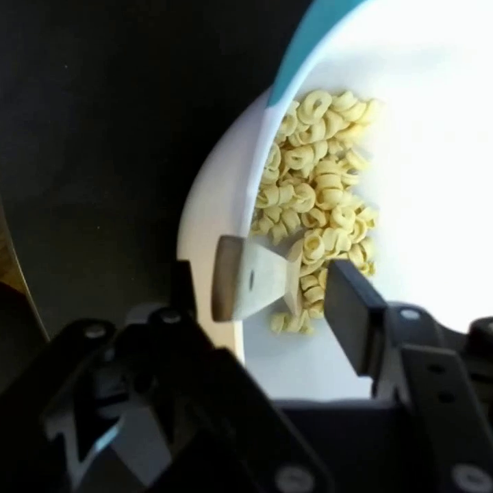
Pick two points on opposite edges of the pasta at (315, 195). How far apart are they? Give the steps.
Physical size ≈ 18.1 cm
Endpoints: (309, 333), (320, 91)
Apparent size = √((320 − 309)² + (333 − 91)²) = 242 px
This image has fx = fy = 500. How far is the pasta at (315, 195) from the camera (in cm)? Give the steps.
Distance = focal length × physical size / apparent size = 500 × 18.1 / 242 = 37.4 cm
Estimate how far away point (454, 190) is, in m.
0.36
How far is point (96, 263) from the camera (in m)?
0.33
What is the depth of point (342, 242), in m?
0.37
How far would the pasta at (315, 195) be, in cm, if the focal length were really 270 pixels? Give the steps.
Distance = focal length × physical size / apparent size = 270 × 18.1 / 242 = 20.2 cm
